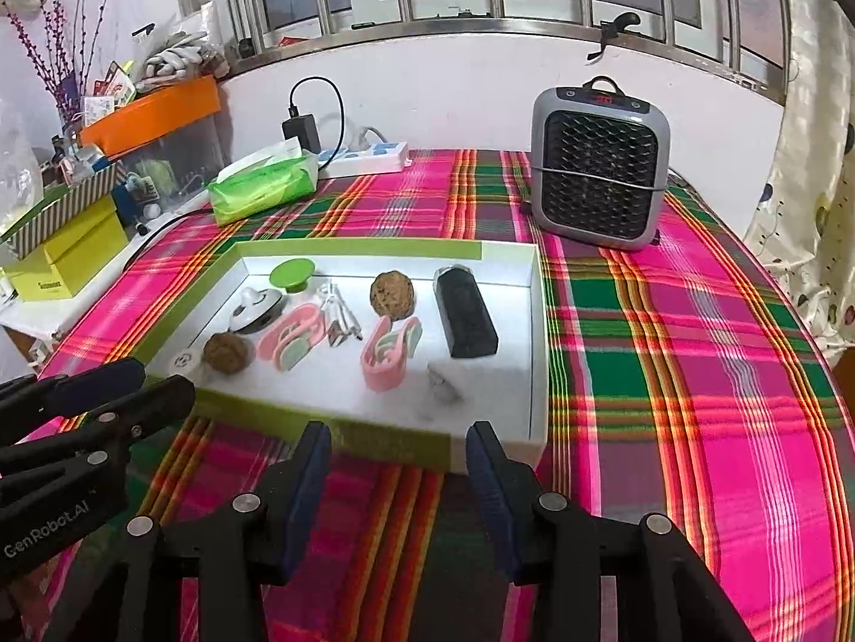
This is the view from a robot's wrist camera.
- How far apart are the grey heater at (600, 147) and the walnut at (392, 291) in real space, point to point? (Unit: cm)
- Straight line: 19.7 cm.
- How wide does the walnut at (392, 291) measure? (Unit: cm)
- Around 2.7 cm, I'd say.
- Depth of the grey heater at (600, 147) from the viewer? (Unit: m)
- 0.225 m, roughly.
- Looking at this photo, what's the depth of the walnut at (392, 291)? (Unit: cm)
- 22.4 cm, roughly.
